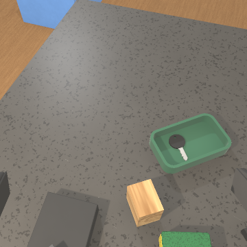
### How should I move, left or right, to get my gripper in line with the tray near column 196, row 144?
right

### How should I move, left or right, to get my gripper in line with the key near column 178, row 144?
right

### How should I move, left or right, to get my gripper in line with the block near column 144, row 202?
right

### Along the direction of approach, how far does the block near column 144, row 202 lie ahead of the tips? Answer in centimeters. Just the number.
18.9

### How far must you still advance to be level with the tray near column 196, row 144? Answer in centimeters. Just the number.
30.0

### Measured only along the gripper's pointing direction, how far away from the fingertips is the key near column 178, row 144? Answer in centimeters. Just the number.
29.9

